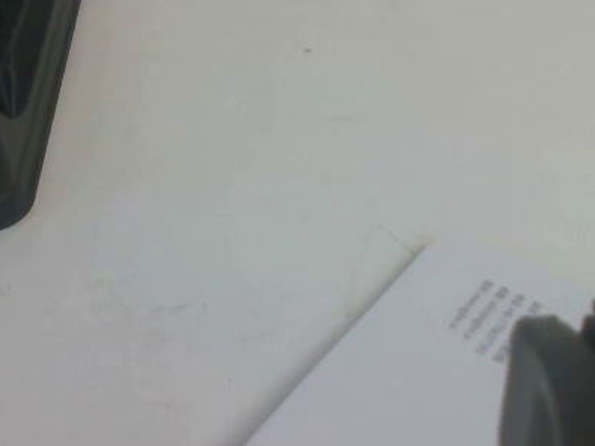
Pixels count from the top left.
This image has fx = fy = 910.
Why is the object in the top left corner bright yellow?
It isn't yellow; it's dark grey or black.
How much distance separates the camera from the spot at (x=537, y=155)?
About 0.370 meters
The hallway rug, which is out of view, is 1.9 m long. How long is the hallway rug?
1.9 m
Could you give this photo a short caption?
Printed white paper on a pale, scuffed surface
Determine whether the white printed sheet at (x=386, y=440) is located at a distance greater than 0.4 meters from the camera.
No
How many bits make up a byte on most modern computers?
Eight bits
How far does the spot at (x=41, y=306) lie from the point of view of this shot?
About 0.296 meters
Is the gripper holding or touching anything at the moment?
It doesn't appear to be holding anything, though only a blurry dark part that may belong to it shows at the right edge.
